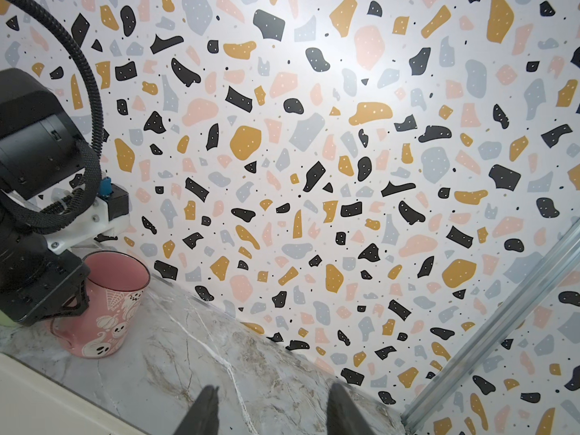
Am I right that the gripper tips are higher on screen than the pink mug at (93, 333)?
No.
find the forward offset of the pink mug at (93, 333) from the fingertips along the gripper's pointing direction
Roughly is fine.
Roughly 21 centimeters.
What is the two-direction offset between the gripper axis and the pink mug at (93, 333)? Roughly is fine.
To line the gripper up with the pink mug at (93, 333) in its own frame, it should move 23 centimeters to the left and 17 centimeters down.
